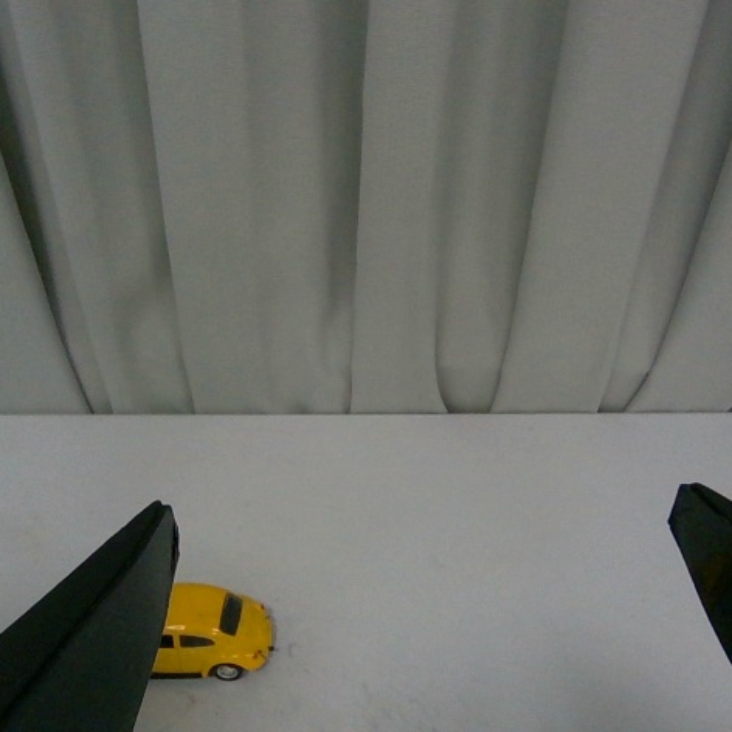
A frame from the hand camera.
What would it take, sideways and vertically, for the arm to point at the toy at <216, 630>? left by 7.9 centimeters, down by 21.8 centimeters
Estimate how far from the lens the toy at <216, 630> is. roughly 33.0 centimeters
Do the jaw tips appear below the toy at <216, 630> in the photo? no
